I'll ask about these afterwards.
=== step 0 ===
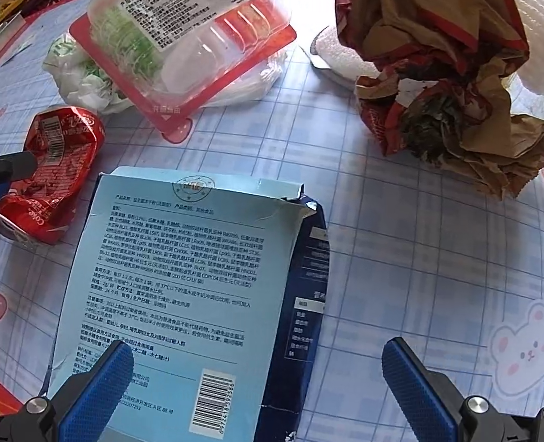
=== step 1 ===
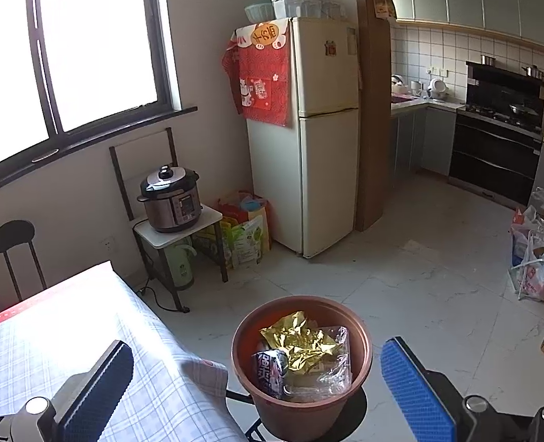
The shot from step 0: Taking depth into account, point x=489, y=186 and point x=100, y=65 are 10.3 inches apart.
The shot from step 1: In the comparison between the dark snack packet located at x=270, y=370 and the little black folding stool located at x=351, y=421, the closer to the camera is the dark snack packet.
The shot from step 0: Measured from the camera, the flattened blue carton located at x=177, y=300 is 5.4 inches away.
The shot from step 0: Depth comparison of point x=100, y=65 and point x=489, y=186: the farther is point x=100, y=65.
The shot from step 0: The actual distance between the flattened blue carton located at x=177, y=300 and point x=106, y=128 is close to 6.9 inches.
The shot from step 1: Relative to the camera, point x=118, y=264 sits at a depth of 64.1 inches.
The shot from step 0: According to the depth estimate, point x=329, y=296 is 6.2 inches from the camera.
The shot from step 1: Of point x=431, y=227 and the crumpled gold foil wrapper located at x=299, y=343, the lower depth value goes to the crumpled gold foil wrapper located at x=299, y=343.
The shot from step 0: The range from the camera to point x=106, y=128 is 8.9 inches.
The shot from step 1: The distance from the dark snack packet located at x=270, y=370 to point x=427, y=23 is 138.6 inches.
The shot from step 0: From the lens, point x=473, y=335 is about 5.5 inches away.
